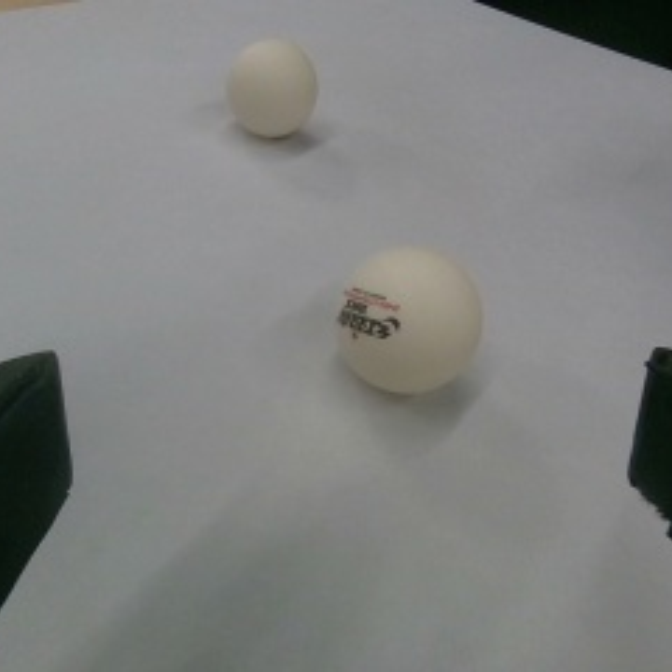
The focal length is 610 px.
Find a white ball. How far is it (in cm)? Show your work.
Location: (410, 315)
Opposite edges: (410, 247), (410, 393)
Size in the image = 393 - 247 = 146 px
Real size ≈ 3.8 cm
Distance from the camera = focal length * real size / size in the image = 610 * 3.8 / 146 = 15.9 cm
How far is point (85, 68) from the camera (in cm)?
30.3
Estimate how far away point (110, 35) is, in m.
0.34
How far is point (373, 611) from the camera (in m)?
0.13
